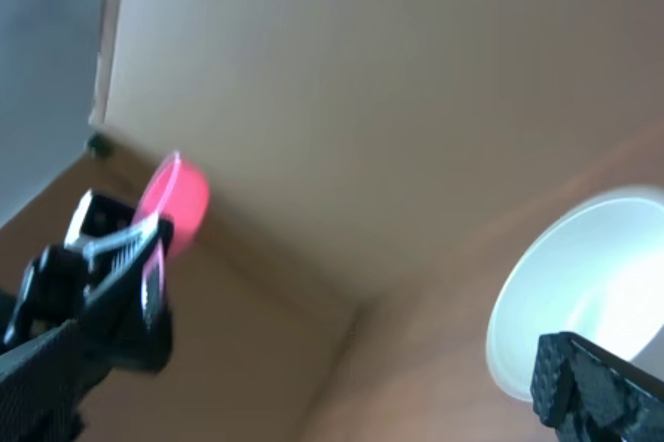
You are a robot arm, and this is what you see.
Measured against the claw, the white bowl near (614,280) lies right.
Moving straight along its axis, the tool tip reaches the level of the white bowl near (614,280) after 248 millimetres.
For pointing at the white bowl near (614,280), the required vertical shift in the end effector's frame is down.
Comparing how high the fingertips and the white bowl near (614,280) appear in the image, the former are lower.
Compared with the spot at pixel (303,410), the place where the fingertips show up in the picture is higher.
